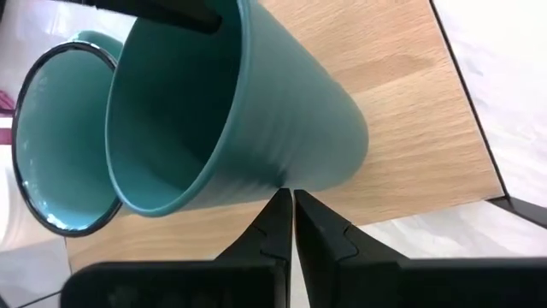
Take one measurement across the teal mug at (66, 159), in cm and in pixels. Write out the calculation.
Actual size: about 11.0 cm
Edge pixels: (66, 235), (67, 42)
Size in the image = sqrt((67 - 66)^2 + (235 - 42)^2) = 193 px
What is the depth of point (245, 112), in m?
0.075
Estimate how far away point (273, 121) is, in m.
0.087
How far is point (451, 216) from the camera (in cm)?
16.2
